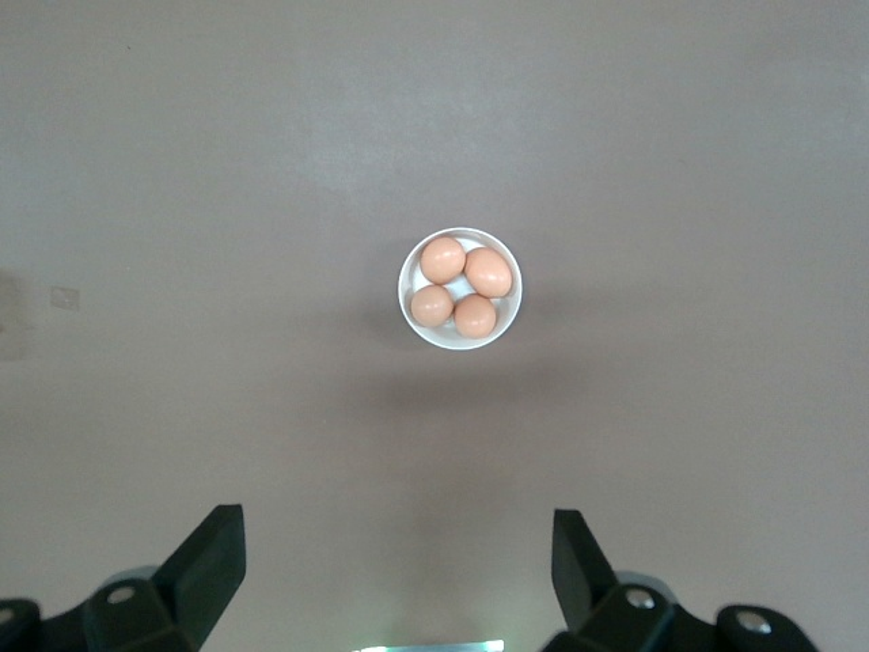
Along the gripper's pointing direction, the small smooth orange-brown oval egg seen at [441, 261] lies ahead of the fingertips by 14 inches.
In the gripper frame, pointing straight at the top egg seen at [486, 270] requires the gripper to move up.
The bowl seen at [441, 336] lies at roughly 21 inches from the camera.
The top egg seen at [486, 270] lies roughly 14 inches from the fingertips.
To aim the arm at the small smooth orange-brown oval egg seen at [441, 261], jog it 1 inch right and 3 inches up.
